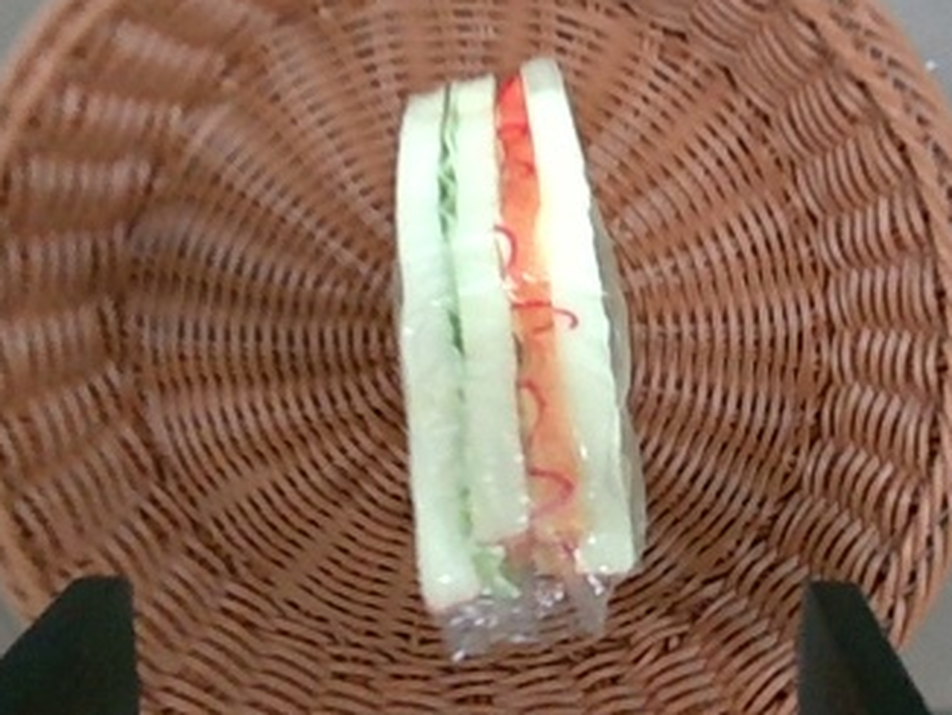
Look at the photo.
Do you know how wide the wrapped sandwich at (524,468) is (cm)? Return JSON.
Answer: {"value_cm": 5.2}
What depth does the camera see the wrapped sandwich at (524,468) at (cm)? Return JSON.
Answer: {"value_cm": 24.5}
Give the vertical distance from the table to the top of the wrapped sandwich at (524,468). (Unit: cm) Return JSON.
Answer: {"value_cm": 13.3}
